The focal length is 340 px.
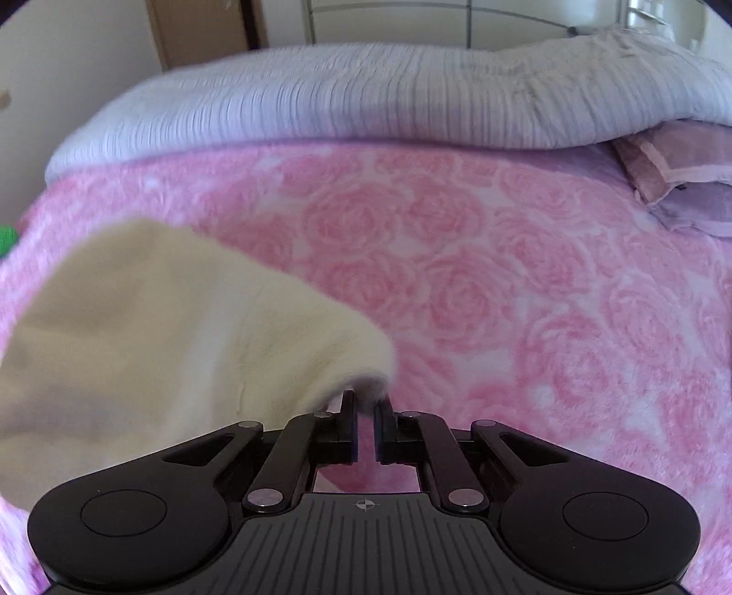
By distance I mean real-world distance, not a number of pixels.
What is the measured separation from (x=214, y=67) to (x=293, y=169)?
648 mm

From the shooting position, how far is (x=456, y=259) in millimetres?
343

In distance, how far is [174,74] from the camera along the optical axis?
0.724 meters

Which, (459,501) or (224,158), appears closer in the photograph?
(459,501)

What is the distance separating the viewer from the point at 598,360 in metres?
0.255

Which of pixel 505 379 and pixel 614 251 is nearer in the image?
pixel 505 379

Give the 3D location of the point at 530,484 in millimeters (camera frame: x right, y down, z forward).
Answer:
(34, 34, 58)

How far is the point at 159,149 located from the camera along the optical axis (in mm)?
583

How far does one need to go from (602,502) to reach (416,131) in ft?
1.802

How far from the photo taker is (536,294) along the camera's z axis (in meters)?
0.307

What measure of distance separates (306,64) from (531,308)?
2.271 feet

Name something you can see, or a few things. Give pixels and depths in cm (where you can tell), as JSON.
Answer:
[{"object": "folded pink-mauve cloth", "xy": [686, 182]}, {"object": "rolled lilac ribbed quilt", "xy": [366, 105], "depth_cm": 46.6}]

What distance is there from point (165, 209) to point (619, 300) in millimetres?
643

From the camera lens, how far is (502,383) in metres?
0.253

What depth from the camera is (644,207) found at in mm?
395

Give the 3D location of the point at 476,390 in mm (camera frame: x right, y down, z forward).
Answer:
(87, 56, 251)

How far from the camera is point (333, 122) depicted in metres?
0.496

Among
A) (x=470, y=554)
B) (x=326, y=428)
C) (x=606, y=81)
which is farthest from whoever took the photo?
(x=606, y=81)
